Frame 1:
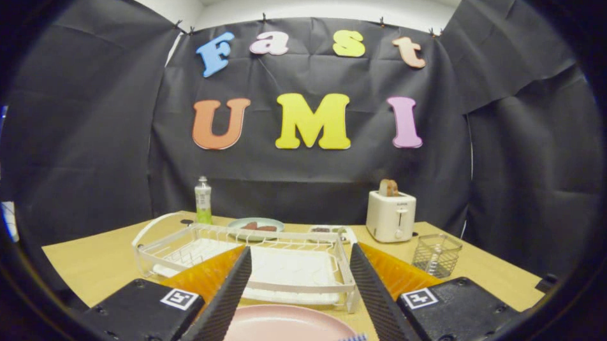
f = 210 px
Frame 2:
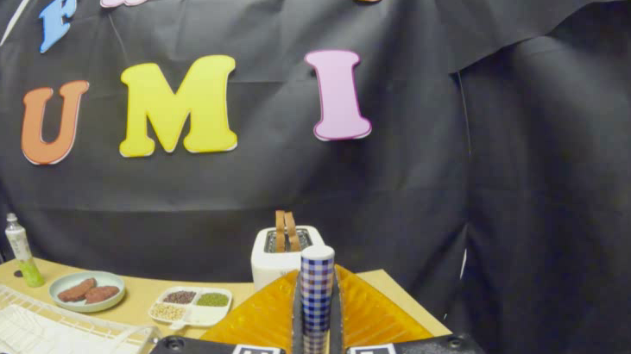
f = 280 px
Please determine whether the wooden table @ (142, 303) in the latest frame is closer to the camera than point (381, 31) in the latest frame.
yes
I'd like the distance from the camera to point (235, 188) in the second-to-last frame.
approx. 92 cm
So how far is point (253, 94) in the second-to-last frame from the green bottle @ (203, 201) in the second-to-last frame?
approx. 64 cm
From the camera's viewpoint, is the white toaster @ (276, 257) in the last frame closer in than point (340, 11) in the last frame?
yes
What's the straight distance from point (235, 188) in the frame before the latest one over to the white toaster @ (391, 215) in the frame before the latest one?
approx. 68 cm
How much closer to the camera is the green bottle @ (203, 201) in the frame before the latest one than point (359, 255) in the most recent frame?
14 cm
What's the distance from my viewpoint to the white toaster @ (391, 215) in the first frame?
approx. 57 cm
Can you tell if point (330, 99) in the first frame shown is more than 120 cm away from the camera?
no
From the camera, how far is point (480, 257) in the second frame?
approx. 69 cm
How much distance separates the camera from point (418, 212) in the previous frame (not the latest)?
approx. 89 cm
